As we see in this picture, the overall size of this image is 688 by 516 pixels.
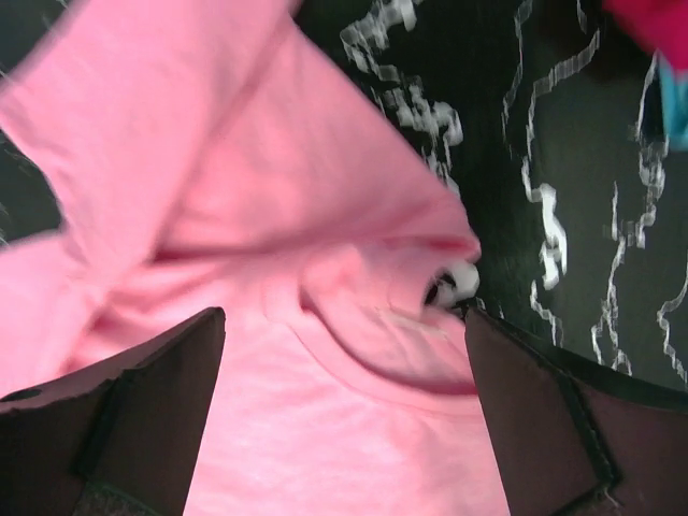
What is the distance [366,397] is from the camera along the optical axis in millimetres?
258

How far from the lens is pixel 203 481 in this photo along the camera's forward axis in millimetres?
298

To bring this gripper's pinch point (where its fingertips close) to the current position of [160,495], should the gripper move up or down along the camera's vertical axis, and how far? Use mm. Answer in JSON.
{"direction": "down", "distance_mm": 36}

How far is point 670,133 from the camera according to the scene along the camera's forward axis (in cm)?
18.8

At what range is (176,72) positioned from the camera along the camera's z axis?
0.207 m

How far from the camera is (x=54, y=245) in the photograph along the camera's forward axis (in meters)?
0.246

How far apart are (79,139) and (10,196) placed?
0.200ft

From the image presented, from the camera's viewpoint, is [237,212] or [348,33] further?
[237,212]

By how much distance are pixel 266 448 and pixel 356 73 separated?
0.237 metres

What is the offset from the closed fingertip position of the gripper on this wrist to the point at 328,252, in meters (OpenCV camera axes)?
(-0.007, -0.024, 0.042)

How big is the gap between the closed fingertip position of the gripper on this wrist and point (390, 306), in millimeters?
49

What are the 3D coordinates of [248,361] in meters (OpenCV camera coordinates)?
(-0.061, 0.061, 0.259)

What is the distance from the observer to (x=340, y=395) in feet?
0.852

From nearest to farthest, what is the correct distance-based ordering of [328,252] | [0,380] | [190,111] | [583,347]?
1. [328,252]
2. [190,111]
3. [583,347]
4. [0,380]

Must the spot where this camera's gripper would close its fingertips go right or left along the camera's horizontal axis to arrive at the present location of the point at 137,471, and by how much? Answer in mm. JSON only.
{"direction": "left", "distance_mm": 43}

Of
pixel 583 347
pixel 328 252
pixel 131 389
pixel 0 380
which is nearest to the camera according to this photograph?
pixel 131 389

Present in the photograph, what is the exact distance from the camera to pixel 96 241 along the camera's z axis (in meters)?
0.216

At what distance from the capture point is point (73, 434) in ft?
0.222

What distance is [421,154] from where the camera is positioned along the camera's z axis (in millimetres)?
207

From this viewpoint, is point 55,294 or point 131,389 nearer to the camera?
point 131,389

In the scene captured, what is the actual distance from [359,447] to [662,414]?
0.240 m

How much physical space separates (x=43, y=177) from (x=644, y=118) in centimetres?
31.2

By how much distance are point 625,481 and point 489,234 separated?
6.42 inches

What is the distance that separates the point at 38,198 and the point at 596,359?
1.088 feet

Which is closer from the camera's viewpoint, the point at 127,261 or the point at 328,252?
the point at 328,252

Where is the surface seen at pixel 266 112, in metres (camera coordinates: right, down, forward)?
(-0.041, -0.075, 0.209)

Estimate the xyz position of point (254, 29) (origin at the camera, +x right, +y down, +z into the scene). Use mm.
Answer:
(-44, -110, 197)
